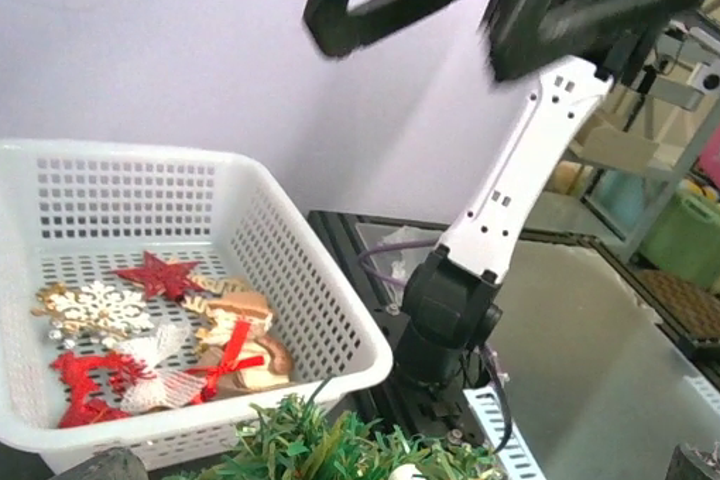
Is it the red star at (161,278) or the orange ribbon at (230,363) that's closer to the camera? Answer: the orange ribbon
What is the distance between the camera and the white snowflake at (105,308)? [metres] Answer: 0.499 m
